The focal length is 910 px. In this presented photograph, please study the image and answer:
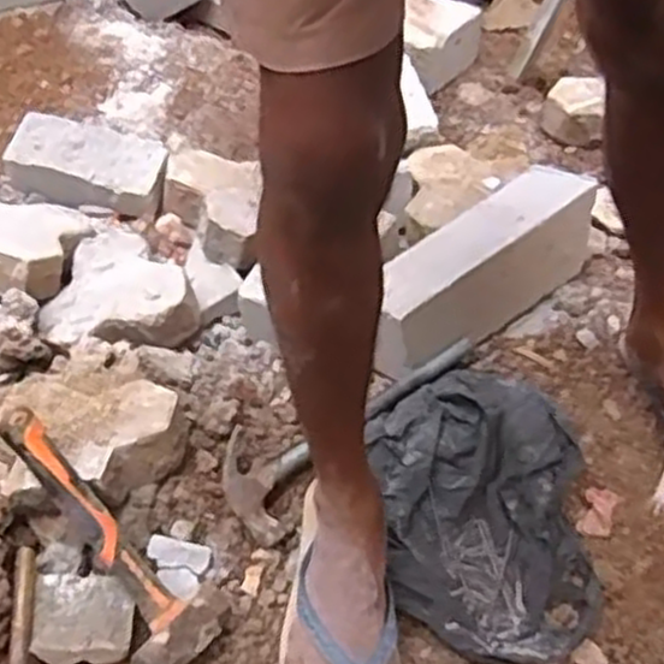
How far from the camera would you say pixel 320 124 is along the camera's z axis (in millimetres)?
545

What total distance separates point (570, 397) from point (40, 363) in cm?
60.4

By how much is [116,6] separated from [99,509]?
3.449 ft

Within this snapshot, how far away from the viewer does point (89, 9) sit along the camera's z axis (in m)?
1.524

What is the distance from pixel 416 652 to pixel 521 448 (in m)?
0.238

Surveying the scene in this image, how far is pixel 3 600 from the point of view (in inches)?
31.21

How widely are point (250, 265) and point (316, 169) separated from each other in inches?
25.39

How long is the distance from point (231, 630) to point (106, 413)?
0.248 metres

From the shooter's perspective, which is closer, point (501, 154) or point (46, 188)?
point (46, 188)

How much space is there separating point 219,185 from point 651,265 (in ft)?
1.994

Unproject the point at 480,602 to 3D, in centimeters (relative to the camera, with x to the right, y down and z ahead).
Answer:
(13.9, 25.7, 89.3)

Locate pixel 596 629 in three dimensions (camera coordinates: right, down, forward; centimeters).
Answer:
(24.9, 28.2, 90.0)

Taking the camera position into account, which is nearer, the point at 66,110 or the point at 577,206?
the point at 577,206

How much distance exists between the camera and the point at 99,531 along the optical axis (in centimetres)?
82.2

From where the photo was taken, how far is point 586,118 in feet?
4.406

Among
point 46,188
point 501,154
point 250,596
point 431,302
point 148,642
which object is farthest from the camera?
point 501,154

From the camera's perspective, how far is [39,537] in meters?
0.891

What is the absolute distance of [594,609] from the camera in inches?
34.91

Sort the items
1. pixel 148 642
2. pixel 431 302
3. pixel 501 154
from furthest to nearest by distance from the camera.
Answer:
pixel 501 154 > pixel 431 302 > pixel 148 642

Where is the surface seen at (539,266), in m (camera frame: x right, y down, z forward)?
(0.246, -0.080, 1.115)

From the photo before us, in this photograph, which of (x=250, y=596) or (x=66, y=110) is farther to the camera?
(x=66, y=110)

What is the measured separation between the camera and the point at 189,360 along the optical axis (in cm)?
104.3

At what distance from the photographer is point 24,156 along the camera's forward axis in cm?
120.3
